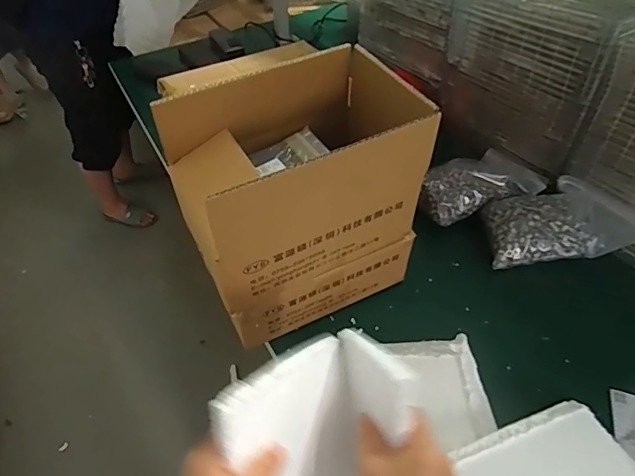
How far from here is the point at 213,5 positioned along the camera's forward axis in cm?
161.4

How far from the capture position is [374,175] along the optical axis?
484 millimetres

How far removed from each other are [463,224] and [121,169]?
170.3 cm

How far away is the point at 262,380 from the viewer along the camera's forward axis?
1.136 ft

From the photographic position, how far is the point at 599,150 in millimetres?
724

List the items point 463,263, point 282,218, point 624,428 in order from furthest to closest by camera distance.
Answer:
1. point 463,263
2. point 624,428
3. point 282,218

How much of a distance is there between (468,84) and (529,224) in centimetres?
32.1

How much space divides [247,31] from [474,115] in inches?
33.58

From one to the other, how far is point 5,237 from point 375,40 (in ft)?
5.315

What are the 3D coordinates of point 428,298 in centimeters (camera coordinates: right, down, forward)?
(16.5, 9.2, 69.7)

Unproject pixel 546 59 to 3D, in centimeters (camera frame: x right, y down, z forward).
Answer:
(35.6, -28.0, 74.1)

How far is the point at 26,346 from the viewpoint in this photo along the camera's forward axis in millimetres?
1620

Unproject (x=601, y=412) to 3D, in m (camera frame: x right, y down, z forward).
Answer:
(0.350, 0.216, 0.593)

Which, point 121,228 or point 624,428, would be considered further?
point 121,228

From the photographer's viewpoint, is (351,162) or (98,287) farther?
(98,287)

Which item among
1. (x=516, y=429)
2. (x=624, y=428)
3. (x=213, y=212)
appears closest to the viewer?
(x=213, y=212)

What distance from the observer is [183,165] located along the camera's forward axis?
0.558m

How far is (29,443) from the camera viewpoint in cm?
132.5

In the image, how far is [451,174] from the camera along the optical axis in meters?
0.802

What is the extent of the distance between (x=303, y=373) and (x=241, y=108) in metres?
0.338

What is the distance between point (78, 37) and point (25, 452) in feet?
4.327

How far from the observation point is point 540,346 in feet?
2.124

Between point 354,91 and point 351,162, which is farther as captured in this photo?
point 354,91
